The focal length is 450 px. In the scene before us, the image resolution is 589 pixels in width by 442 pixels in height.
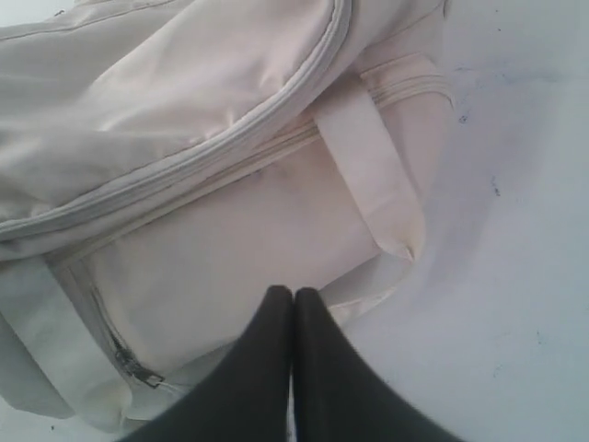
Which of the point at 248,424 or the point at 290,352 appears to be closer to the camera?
the point at 248,424

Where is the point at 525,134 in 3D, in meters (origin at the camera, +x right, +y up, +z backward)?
(0.189, 0.055, -0.373)

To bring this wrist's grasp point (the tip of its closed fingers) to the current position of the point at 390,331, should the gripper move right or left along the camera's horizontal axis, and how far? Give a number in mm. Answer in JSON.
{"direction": "right", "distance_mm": 72}

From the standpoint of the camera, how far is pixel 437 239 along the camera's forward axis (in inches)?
13.97

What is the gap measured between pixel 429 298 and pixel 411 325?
24 mm

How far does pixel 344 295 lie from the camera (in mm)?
352

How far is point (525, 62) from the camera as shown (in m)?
0.400

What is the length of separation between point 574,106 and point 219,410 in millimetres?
403

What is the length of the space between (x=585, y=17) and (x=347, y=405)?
45.8 cm

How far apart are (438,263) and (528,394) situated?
102 mm

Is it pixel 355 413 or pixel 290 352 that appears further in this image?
pixel 290 352

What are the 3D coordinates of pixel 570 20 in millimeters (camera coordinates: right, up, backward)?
(245, 161, -404)

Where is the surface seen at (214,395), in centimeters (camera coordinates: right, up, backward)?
(-1.2, -2.9, -7.0)

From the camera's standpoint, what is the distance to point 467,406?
30.5 centimetres

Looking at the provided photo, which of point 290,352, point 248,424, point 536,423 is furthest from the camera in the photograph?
point 536,423

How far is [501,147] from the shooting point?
1.226 ft

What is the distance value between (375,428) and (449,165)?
13.45 inches

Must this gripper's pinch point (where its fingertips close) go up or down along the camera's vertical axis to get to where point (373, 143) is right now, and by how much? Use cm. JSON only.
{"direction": "up", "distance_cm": 6.4}

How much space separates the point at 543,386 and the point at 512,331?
0.038m

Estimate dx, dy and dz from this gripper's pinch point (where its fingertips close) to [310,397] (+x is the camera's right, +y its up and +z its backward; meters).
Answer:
(0.003, 0.001, 0.048)

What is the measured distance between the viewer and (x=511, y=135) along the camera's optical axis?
0.376 meters

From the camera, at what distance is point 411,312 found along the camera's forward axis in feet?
1.109

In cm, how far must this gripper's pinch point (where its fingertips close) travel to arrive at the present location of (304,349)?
3.3

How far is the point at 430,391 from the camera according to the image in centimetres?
31.5

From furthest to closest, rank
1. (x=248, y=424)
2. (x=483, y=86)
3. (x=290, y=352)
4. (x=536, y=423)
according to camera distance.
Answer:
(x=483, y=86), (x=536, y=423), (x=290, y=352), (x=248, y=424)

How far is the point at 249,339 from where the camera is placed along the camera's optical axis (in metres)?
0.089

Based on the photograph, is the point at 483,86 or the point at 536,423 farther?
the point at 483,86
